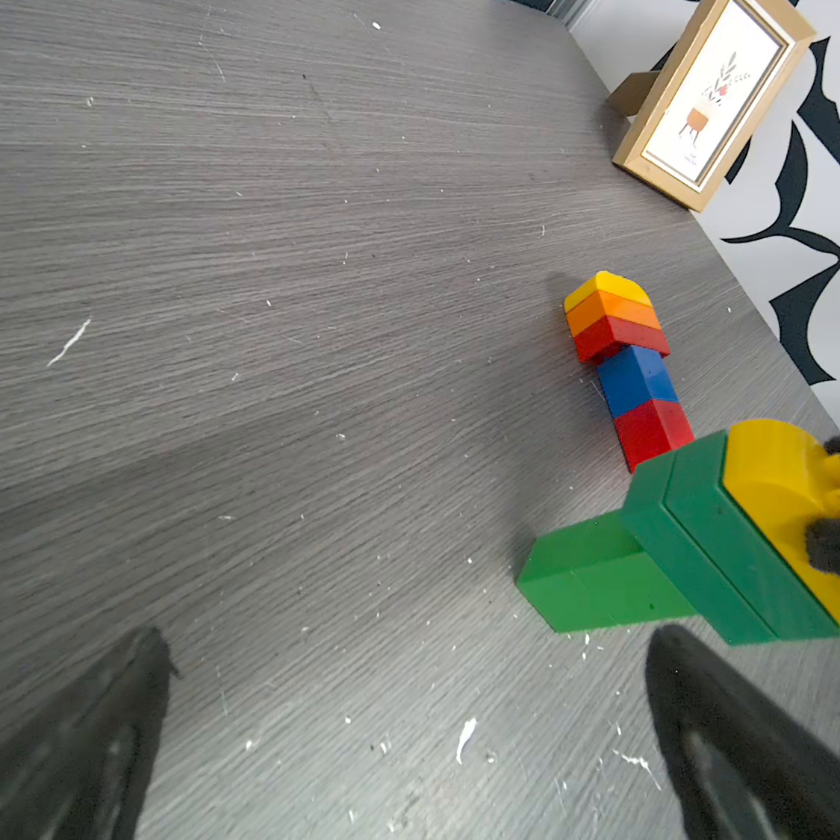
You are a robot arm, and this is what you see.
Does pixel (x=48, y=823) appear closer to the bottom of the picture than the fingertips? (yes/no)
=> yes
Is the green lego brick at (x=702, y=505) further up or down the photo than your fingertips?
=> up
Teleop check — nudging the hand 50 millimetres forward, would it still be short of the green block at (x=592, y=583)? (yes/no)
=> yes
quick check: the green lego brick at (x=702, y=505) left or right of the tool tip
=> right
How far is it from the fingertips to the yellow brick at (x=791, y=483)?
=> 136 millimetres
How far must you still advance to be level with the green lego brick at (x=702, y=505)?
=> 69 millimetres
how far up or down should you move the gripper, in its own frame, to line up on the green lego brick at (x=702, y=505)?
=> 25 millimetres down
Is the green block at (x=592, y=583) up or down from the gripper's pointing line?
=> down
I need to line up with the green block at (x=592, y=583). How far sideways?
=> 82 millimetres right
